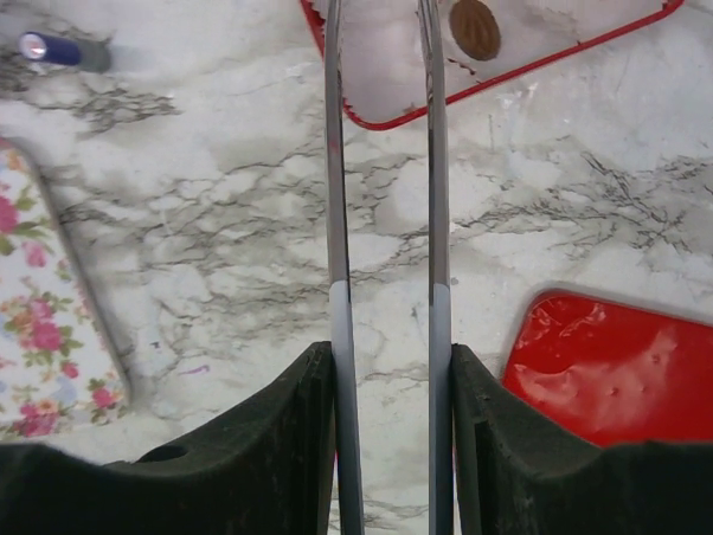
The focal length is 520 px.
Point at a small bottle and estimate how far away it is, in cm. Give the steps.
Position in the image: (79, 53)
Edges: (19, 45), (111, 59)
Size in the image = √((111 − 19)² + (59 − 45)²) = 93 px
Physical size ≈ 5.2 cm
Distance from the camera = focal length × physical size / size in the image = 520 × 5.2 / 93 = 29.1 cm
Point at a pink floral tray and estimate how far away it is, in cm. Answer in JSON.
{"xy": [13, 372], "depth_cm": 38.9}
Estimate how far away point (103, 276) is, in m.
0.363
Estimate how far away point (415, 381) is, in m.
0.378
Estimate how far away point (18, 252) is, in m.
0.357
